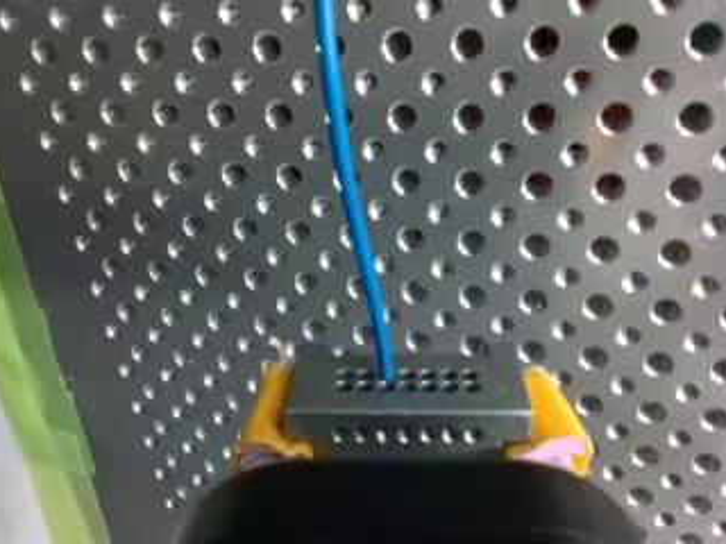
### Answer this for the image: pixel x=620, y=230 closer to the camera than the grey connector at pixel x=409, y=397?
no

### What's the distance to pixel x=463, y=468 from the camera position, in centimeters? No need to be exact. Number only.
9

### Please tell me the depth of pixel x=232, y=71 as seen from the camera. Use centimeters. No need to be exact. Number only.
21

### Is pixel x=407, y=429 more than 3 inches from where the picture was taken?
yes

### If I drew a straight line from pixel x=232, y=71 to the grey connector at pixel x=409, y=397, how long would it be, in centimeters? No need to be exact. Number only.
13

